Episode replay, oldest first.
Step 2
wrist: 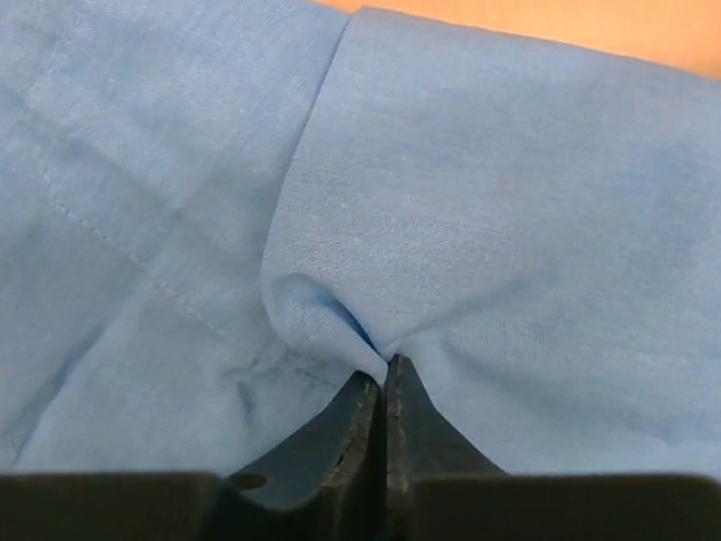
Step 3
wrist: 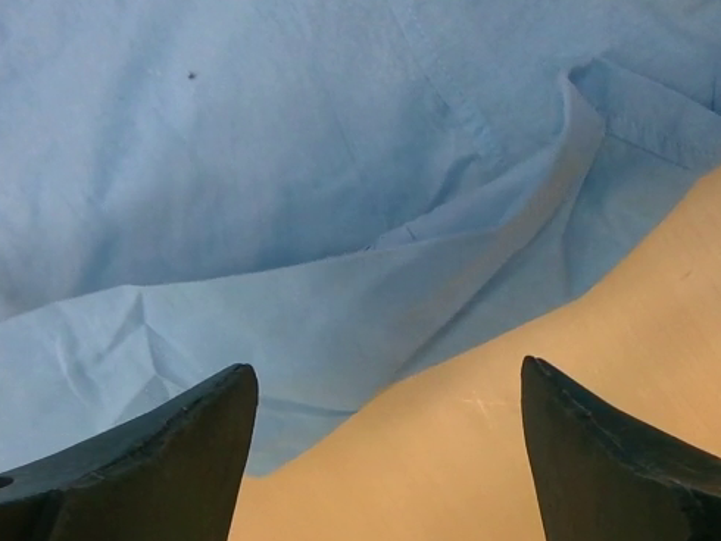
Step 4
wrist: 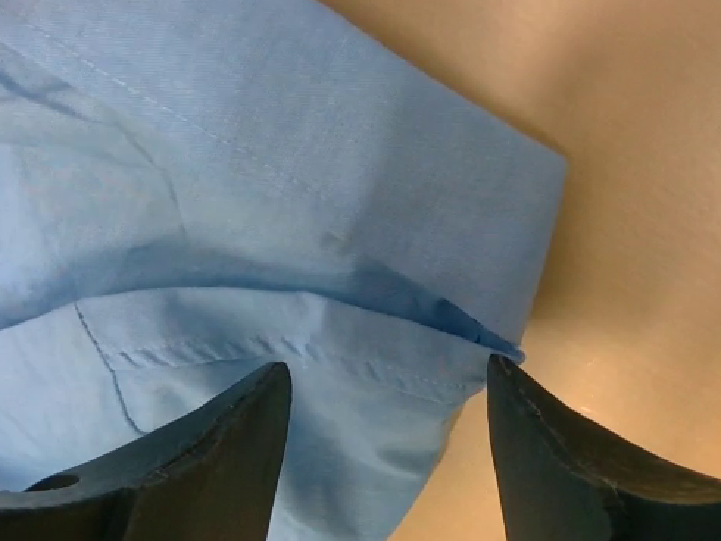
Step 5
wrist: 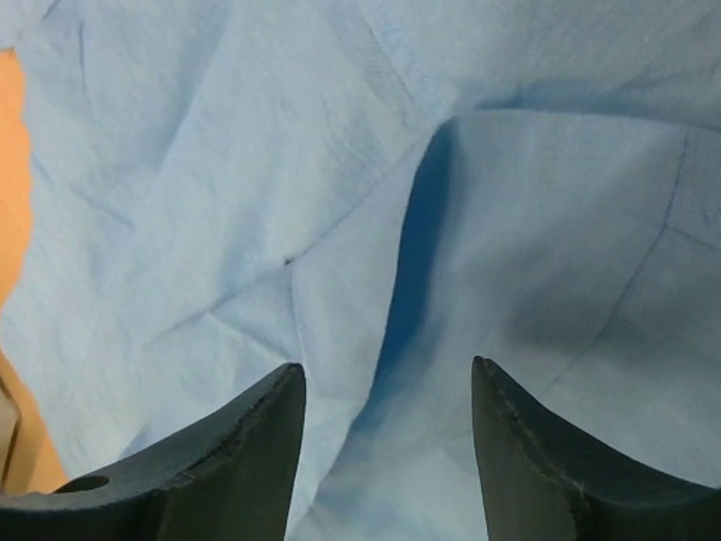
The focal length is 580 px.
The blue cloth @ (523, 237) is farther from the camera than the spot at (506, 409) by 54mm.
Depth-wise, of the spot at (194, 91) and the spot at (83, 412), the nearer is the spot at (194, 91).
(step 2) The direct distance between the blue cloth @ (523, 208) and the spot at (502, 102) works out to 27mm.
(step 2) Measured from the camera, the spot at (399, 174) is 147mm away.
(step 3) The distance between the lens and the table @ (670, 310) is 214mm.
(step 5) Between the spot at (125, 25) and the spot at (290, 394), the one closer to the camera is the spot at (290, 394).
